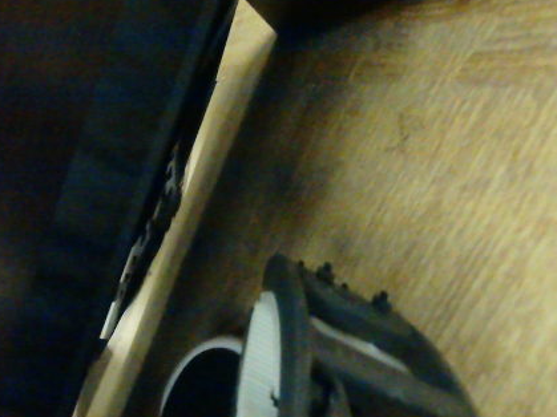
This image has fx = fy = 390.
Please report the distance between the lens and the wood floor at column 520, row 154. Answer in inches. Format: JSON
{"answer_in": 3}
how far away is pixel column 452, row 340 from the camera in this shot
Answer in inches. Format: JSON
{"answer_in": 3}
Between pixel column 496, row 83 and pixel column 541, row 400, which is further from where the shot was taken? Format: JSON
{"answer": "pixel column 496, row 83"}
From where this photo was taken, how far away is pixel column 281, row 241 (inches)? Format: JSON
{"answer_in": 6}
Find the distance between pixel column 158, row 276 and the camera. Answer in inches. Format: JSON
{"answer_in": 12}
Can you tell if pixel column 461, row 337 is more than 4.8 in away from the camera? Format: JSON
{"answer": false}
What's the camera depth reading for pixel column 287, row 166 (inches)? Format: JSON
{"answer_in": 6}
